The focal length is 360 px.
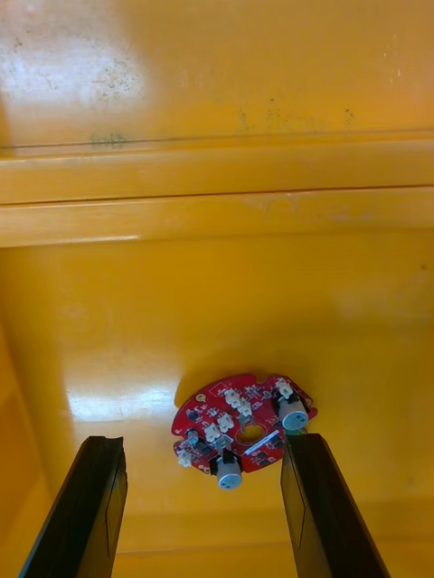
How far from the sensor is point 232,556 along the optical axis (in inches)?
11.07

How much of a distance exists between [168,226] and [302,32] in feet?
0.381

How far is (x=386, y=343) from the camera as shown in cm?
22.1

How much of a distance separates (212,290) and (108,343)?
2.84 inches

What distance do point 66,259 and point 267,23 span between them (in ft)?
0.507

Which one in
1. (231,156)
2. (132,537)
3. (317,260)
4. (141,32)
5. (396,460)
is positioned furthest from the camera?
(132,537)

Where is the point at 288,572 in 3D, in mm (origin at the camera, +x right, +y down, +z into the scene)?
(63, 230, 276)

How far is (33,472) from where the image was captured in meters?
0.242

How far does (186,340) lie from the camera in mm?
217

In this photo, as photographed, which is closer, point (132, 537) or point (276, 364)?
point (276, 364)

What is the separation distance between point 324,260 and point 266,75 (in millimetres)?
100

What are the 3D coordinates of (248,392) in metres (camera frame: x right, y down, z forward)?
(0.024, 0.068, 0.216)

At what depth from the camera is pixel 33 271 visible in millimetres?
200

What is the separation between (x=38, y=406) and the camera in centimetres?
23.3

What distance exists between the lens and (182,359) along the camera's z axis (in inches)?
8.72

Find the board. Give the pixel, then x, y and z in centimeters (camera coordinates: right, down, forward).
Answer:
[244,433], at (2.4, 10.1, 23.5)

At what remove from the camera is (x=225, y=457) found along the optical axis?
0.232 meters

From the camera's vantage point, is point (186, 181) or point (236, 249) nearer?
point (186, 181)
